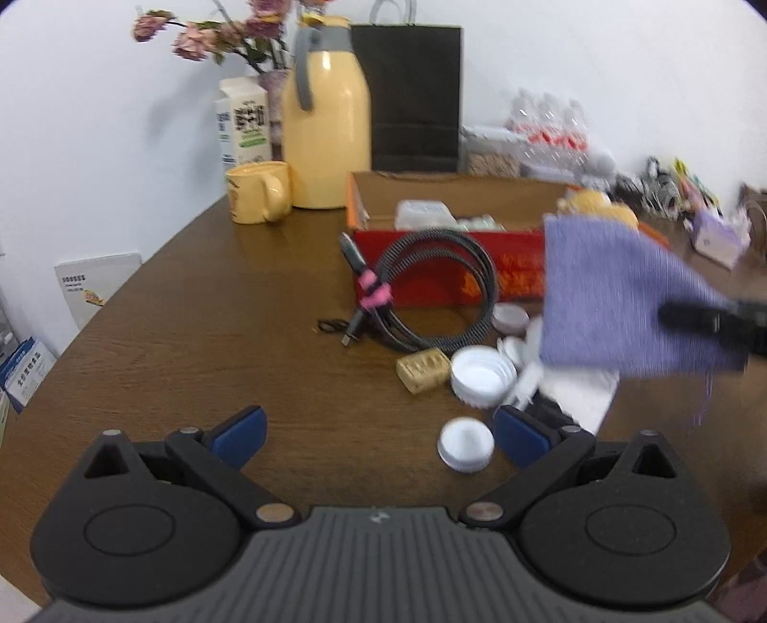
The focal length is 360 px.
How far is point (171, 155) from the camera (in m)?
0.691
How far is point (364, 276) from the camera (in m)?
0.241
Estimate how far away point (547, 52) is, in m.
0.566
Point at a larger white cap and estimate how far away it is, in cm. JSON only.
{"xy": [481, 378], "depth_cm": 21.0}
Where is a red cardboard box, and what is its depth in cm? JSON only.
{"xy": [431, 287], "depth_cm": 28.5}
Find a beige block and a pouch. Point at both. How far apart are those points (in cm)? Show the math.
Beige block: pixel (422, 368), depth ≈ 22.3 cm
Pouch: pixel (619, 307), depth ≈ 16.9 cm
Gap across the image ≈ 11.4 cm
Depth gap = 22.3 - 16.9 = 5.4 cm
Straight-line distance = sqrt(gap across the image^2 + depth gap^2) = sqrt(11.4^2 + 5.4^2) = 12.6 cm
